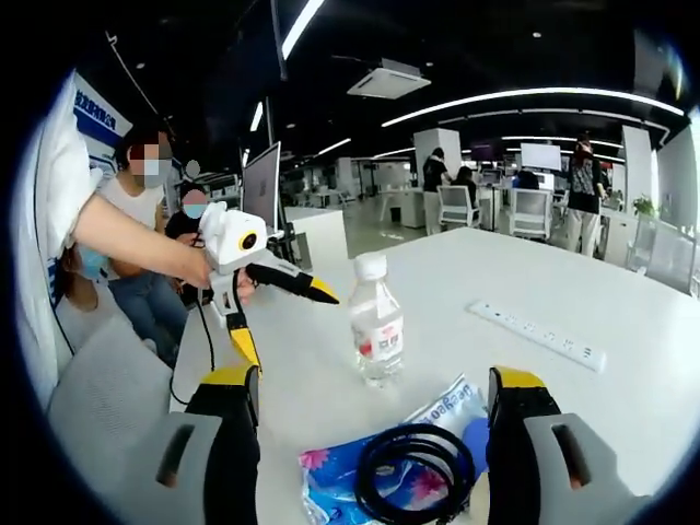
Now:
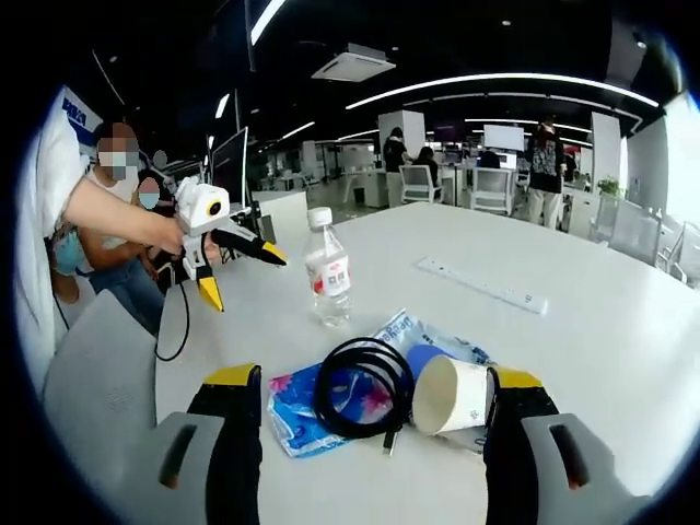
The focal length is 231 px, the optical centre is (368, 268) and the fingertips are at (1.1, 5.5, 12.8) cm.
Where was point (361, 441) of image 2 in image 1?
out of view
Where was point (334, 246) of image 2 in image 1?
[388, 304]
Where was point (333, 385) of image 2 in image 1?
[377, 466]
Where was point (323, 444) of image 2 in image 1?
out of view
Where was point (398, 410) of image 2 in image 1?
[453, 499]
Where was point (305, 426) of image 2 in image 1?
[342, 508]
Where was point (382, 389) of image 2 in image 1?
[436, 476]
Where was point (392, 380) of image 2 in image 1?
[450, 469]
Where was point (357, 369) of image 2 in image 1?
[411, 459]
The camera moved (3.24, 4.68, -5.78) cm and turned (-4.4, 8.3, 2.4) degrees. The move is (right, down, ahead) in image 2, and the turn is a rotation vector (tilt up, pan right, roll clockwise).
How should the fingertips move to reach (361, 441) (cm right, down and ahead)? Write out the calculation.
Same point in image 1: out of view, so can't triangulate
Estimated depth ≈ 17.9 cm
Right of the camera ≈ -0.7 cm
Down from the camera ≈ 16.9 cm
Offset = (right, down, depth) − fingertips = (-0.7, 16.9, 17.9) − (1.1, 5.5, 12.8) = (-1.8, 11.4, 5.1) cm
Between the fingers? no
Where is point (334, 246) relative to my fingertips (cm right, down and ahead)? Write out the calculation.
Same point in image 1: (388, 304)
Lens distortion: small
With the camera's turn undone = (388, 304) rotated by (4.4, -8.3, -2.4) degrees = (356, 286)
Shift in y = 286 − 246 = 40 px
Pixels from centre = 286 − 268 = 18 px
Depth = (focal length × move down − pixels from centre × move ahead) ÷ shift = (231 × 4.68 − 18 × (-5.78)) ÷ 40 = (1081.08 − (-104.04)) ÷ 40 = 1185.12 ÷ 40 = 29.6 cm
Right of the camera = (x − centre x) × depth ÷ focal length = (334 − 368) × 29.6 ÷ 231 = -4.4 cm
Down from the camera = (y − centre y) × depth ÷ focal length = (246 − 268) × 29.6 ÷ 231 = -2.8 cm
Offset = (right, down, depth) − fingertips = (-4.4, -2.8, 29.6) − (1.1, 5.5, 12.8) = (-5.5, -8.3, 16.8) cm
Between the fingers? no
